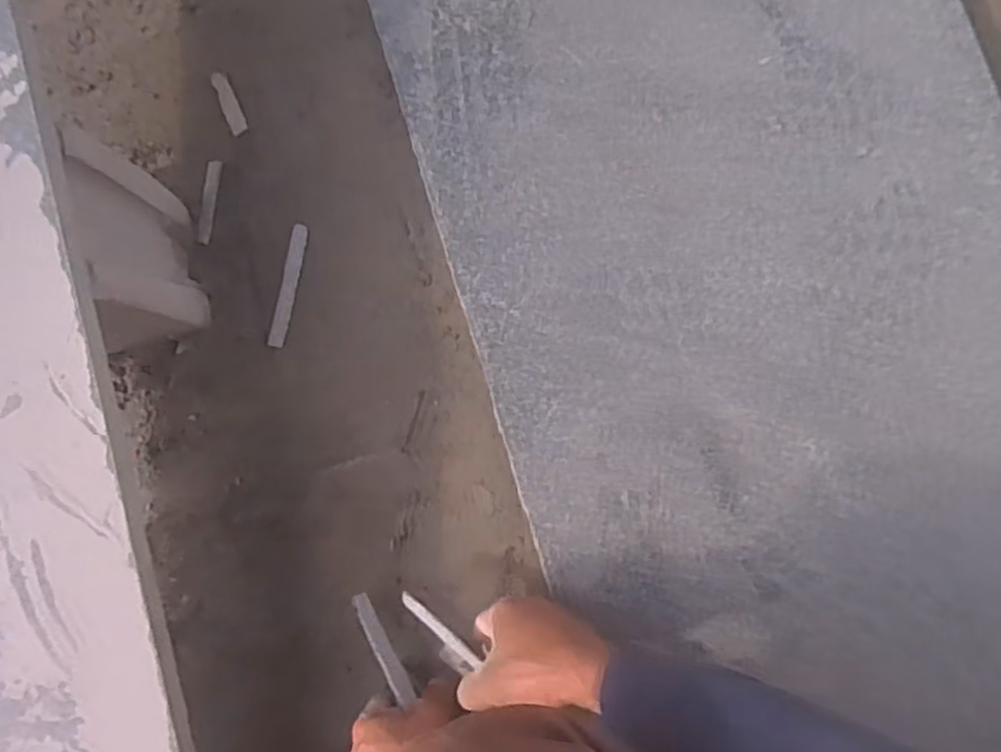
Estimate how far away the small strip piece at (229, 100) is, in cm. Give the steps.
Endpoints: (215, 72), (242, 133)
Actual span ≈ 6.7 cm
Span in the image = √((242 - 215)² + (133 - 72)²) = 67 px
Focal length ≈ 710 px
Depth = focal length × actual span / span in the image = 710 × 6.7 / 67 = 71.0 cm
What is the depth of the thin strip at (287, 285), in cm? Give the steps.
Endpoints: (302, 224), (275, 348)
Actual span ≈ 12.5 cm
Span in the image = √((302 - 275)² + (348 - 224)²) = 127 px
Depth = focal length × actual span / span in the image = 710 × 12.5 / 127 = 69.9 cm
